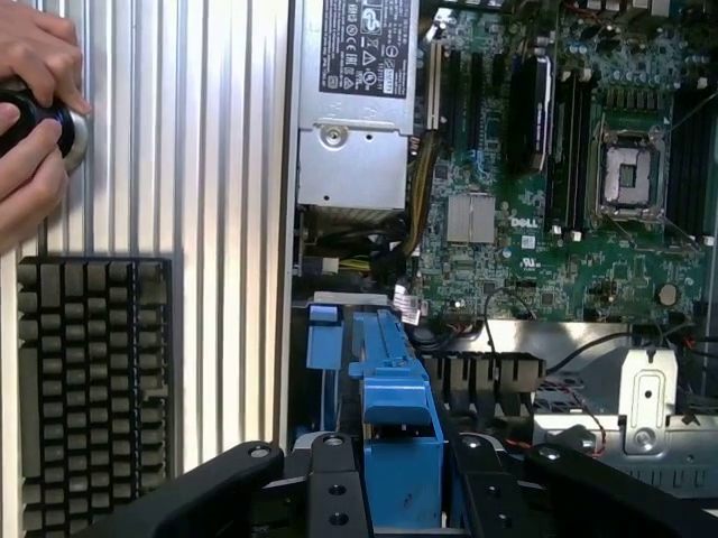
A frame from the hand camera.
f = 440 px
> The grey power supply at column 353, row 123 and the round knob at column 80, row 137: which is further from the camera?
The round knob
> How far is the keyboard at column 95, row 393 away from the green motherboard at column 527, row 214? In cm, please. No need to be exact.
~42 cm
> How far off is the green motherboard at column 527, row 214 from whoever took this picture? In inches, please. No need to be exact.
~17 in
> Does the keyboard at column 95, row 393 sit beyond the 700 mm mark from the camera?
No
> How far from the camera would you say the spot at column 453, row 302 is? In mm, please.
~416 mm
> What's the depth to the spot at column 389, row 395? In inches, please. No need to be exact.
~5 in
